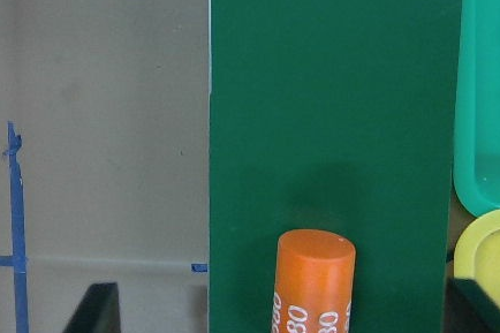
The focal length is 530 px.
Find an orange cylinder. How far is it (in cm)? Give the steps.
Location: (315, 260)
Edges: (273, 301), (350, 307)
Span in the image = √((350 - 273)² + (307 - 301)²) = 77 px
True span ≈ 4.4 cm
Distance = focal length × true span / span in the image = 530 × 4.4 / 77 = 30.3 cm
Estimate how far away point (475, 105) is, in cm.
38.5
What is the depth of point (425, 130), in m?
0.32
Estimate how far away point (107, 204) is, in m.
0.41
